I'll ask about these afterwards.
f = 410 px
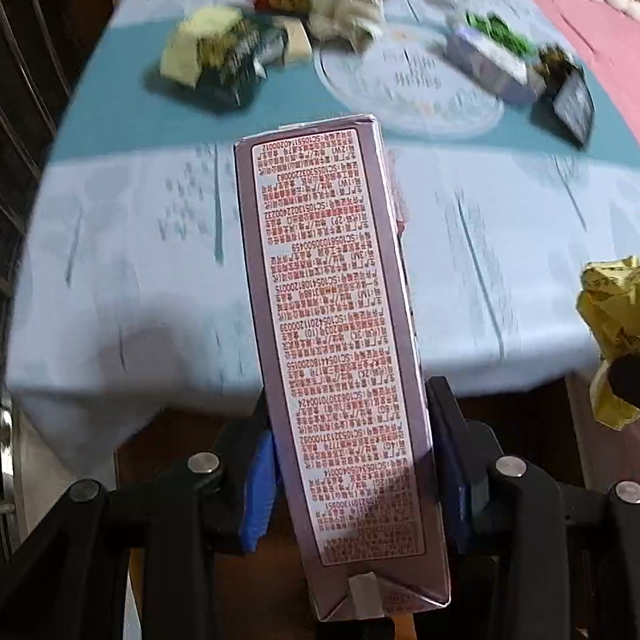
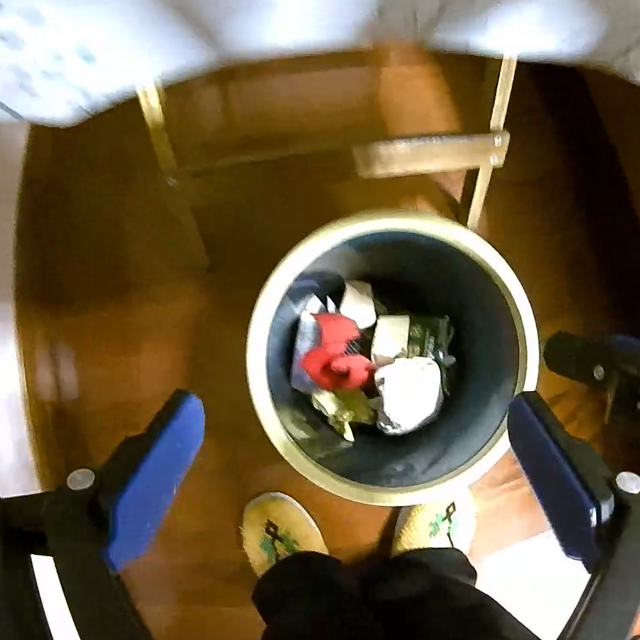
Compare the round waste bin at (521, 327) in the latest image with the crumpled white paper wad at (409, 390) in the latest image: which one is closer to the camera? The round waste bin.
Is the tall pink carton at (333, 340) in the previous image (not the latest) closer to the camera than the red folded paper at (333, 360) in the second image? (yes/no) Yes.
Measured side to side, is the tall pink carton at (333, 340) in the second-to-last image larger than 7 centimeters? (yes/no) No.
